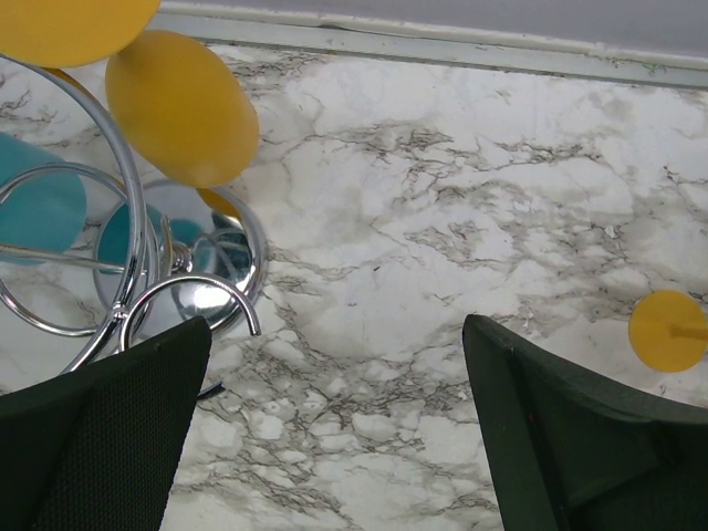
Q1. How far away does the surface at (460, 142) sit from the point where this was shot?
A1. 40.2 centimetres

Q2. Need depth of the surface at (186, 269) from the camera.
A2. 36.8 centimetres

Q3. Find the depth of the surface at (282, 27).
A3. 40.6 centimetres

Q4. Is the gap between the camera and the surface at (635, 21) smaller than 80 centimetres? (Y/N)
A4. Y

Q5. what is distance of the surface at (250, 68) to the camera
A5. 40.1 centimetres

